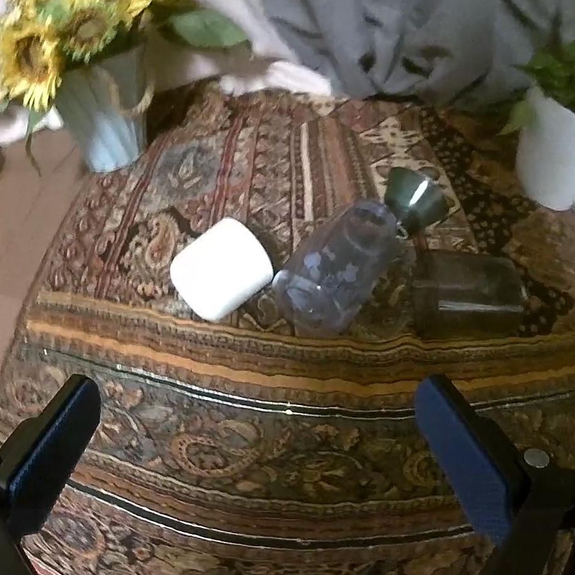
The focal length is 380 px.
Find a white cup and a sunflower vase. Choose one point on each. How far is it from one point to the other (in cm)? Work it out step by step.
White cup: pixel (219, 268), depth ≈ 29.8 cm
Sunflower vase: pixel (105, 120), depth ≈ 41.9 cm
Difference in the image plane ≈ 24.0 cm
Depth difference = 41.9 - 29.8 = 12.1 cm
Total distance = √(difference in the image plane² + depth difference²) = √(24.0² + 12.1²) = 26.9 cm
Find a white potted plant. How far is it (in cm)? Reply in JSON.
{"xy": [569, 156], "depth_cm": 33.6}
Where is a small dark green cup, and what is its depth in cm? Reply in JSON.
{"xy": [418, 196], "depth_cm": 34.9}
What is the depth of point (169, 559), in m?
0.203
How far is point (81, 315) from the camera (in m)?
0.336
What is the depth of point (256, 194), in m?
0.433
